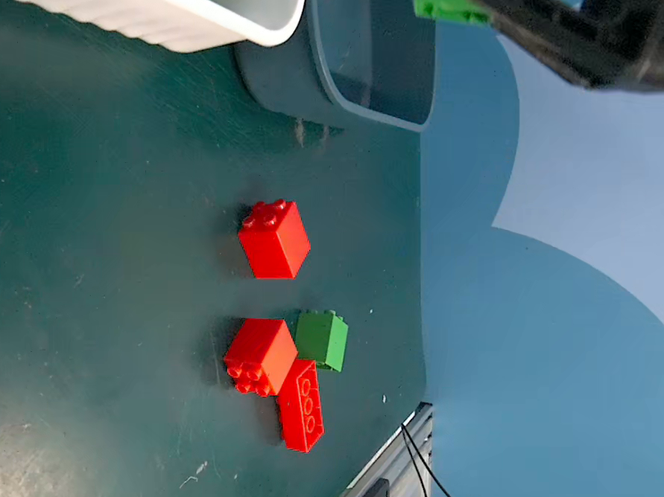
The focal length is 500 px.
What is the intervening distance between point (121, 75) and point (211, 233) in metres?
0.10

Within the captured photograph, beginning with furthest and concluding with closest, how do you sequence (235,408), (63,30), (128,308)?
(235,408) > (128,308) > (63,30)

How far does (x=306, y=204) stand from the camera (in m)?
0.44

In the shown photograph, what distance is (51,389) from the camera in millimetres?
204

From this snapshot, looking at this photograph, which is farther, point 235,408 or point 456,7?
point 235,408

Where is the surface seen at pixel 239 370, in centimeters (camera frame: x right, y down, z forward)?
(-6.2, 7.7, 32.6)

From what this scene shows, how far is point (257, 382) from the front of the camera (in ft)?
1.09

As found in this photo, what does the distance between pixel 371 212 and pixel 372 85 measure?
0.12 meters

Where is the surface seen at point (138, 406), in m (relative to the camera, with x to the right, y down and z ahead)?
(-0.107, 0.082, 0.255)

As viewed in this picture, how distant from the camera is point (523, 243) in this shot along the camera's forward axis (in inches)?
28.40

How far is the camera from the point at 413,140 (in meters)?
0.69

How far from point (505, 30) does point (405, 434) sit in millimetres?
550

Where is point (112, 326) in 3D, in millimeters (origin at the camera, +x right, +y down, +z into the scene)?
(-113, 37, 240)

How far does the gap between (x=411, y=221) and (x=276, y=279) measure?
0.34 metres

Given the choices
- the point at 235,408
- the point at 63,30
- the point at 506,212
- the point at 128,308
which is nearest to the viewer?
the point at 63,30

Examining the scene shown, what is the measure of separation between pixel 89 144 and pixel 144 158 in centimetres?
3.7

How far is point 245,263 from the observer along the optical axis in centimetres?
35.4

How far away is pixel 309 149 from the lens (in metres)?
0.44

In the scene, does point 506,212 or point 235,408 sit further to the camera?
point 506,212

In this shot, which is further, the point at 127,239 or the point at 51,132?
the point at 127,239

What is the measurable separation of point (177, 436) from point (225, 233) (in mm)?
127

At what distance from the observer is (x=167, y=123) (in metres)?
0.28

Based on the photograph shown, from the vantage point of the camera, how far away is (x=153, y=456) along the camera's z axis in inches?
10.36
